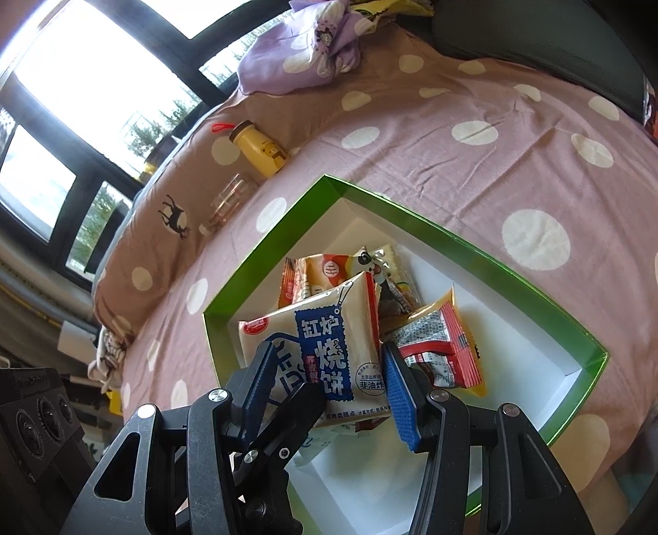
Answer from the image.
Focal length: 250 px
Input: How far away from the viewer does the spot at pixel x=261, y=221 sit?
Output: It's roughly 40.5 cm from the lens.
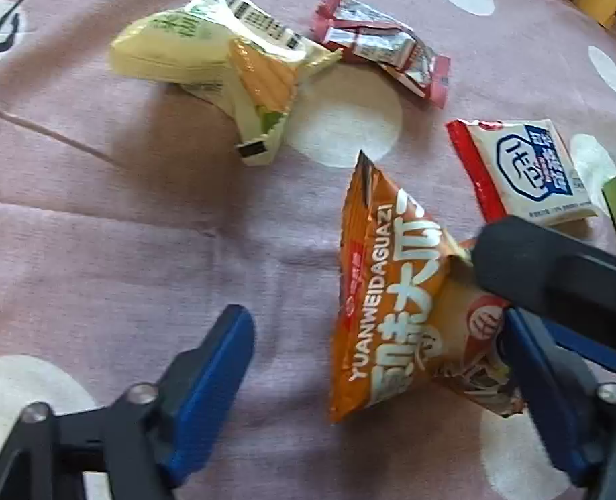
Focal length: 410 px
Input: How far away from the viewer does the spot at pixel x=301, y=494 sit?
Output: It's roughly 12.0 cm from the lens.
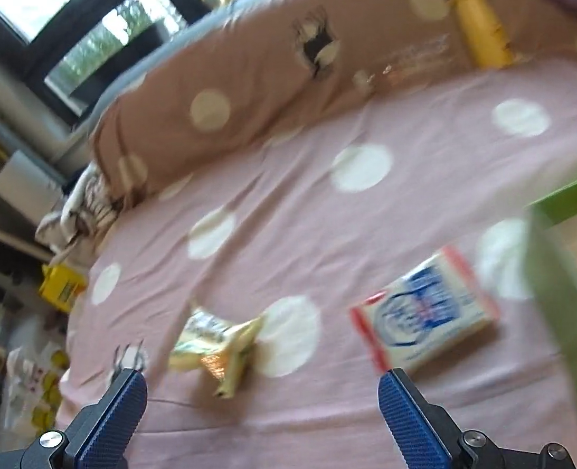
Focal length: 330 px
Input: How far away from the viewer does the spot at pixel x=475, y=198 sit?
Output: It's roughly 25.1 cm from the lens.
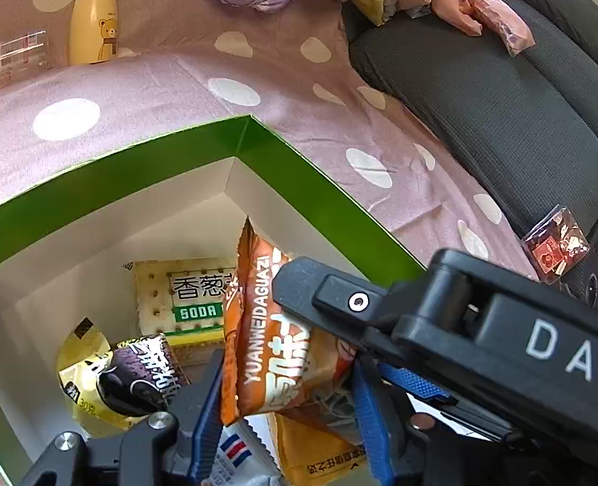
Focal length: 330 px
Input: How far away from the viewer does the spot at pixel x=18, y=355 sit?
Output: It's roughly 11.4 cm from the lens.
